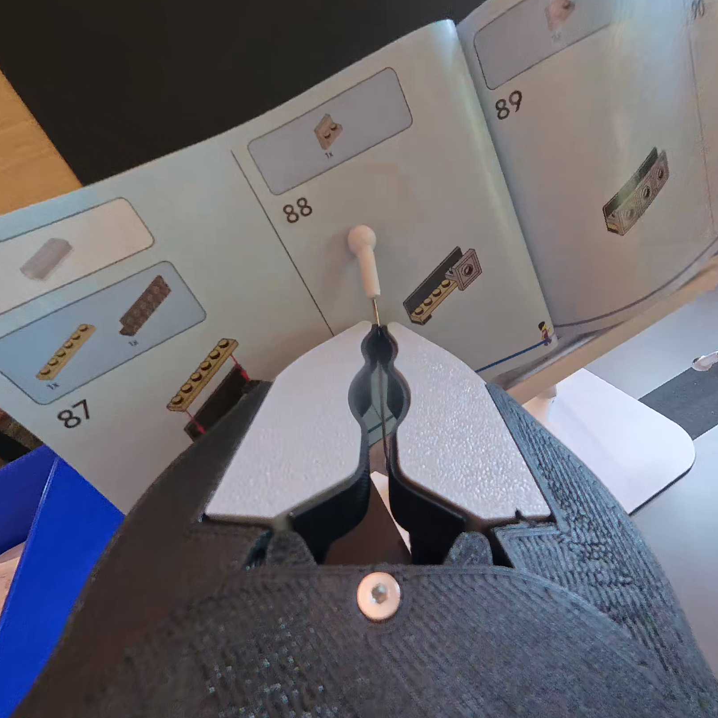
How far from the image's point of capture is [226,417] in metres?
0.09

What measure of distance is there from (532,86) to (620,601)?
152 millimetres

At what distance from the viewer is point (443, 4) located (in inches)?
4.76

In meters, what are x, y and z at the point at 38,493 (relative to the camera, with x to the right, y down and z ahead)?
(-0.318, 0.134, 0.383)

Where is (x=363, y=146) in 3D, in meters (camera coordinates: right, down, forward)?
(0.002, -0.072, 0.120)

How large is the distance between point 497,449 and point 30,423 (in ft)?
0.46

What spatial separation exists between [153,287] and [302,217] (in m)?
0.05

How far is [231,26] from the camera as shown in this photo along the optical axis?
0.11m

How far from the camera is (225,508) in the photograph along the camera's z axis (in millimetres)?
67

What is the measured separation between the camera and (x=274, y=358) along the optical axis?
0.13 metres

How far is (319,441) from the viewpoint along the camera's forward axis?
0.08 metres

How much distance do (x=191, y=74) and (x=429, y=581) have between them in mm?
146

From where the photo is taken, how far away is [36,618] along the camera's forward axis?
0.26m

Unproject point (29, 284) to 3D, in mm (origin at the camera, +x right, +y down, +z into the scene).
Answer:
(-96, -22, 111)

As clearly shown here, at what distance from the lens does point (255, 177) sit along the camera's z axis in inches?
4.62

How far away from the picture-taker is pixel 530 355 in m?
0.15

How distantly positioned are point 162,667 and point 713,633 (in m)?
0.28

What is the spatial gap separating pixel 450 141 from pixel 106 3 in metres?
0.11
